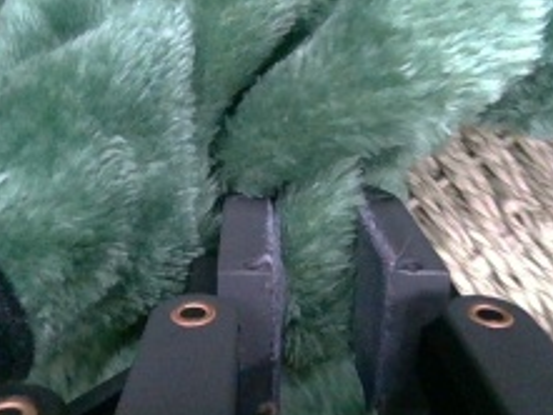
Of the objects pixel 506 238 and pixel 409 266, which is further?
pixel 506 238

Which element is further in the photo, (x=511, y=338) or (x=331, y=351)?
(x=331, y=351)

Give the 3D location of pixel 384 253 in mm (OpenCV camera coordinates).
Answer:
(16, 7, 81)

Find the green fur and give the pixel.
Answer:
(143, 98)

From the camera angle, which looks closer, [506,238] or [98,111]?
[98,111]

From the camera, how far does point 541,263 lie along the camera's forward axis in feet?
0.438

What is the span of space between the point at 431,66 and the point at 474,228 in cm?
6.3

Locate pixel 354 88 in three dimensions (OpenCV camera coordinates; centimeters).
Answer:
(1.2, -1.9, 8.6)

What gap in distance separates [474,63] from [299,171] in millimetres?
32

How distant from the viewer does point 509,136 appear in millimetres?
136

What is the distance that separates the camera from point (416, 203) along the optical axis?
0.135 m

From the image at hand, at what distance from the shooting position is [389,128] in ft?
0.286

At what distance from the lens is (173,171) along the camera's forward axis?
8.8 centimetres

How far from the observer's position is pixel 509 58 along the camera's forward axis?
0.083 metres

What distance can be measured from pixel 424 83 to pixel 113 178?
50 millimetres

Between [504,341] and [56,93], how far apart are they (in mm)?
71

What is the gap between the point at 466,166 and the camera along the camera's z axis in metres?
0.136

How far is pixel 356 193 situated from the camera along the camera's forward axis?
0.309 feet
